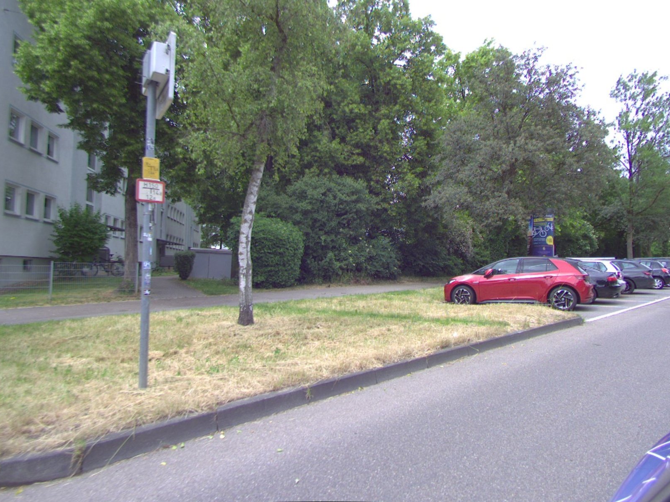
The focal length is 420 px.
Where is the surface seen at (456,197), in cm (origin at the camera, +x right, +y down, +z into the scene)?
(512, -218, 1759)

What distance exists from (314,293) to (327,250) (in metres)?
4.26

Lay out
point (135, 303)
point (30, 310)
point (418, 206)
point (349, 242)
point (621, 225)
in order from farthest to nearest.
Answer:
point (621, 225), point (418, 206), point (349, 242), point (135, 303), point (30, 310)

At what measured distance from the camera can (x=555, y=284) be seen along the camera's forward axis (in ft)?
39.1

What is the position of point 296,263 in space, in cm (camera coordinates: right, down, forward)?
(-166, 54, 1808)

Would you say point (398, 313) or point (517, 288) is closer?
point (398, 313)

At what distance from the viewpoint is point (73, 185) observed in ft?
62.7

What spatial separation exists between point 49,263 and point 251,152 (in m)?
15.2

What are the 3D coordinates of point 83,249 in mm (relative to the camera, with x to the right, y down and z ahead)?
(-10288, -42, 16840)

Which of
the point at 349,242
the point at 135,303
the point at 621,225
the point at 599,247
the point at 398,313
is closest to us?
the point at 398,313

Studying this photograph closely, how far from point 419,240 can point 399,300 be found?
13.8 m

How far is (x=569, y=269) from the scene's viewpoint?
467 inches

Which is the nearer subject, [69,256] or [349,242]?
[69,256]

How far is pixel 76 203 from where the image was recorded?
57.2 feet

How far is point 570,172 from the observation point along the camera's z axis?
17.6m

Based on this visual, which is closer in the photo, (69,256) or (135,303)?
(135,303)

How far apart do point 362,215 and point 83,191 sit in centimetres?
1362

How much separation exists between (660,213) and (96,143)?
42343 mm

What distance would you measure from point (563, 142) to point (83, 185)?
73.9 feet

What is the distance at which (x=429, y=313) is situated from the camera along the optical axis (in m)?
9.33

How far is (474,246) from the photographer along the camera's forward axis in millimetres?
27574

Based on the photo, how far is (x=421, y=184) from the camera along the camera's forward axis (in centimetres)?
2237

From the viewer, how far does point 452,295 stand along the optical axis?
13.5 meters
